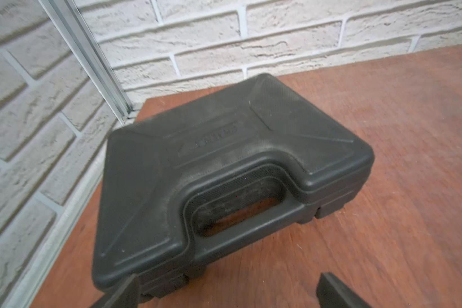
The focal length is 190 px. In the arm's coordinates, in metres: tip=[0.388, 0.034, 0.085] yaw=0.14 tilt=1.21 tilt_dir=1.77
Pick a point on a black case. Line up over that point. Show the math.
Black case: pixel (227, 162)
Spot straight below the gripper: (247, 307)
Gap right in the picture ≈ -0.006 m
Gap up in the picture ≈ 0.096 m
Picture right, in the arm's axes = (cos(yaw), sin(yaw)) = (cos(0.14), sin(0.14)) = (0.990, 0.140)
Picture up, in the arm's axes = (-sin(yaw), cos(yaw)) = (-0.140, 0.990)
Move = gap right · picture right + gap up · picture up = -0.006 · (0.990, 0.140) + 0.096 · (-0.140, 0.990) = (-0.019, 0.094) m
Target = tip + move = (0.388, 0.034) + (-0.019, 0.094) = (0.369, 0.128) m
Length of the move = √((-0.019)² + 0.094²) = 0.096 m
Already lined up (within 0.02 m)? 0.096 ≥ 0.02, so no
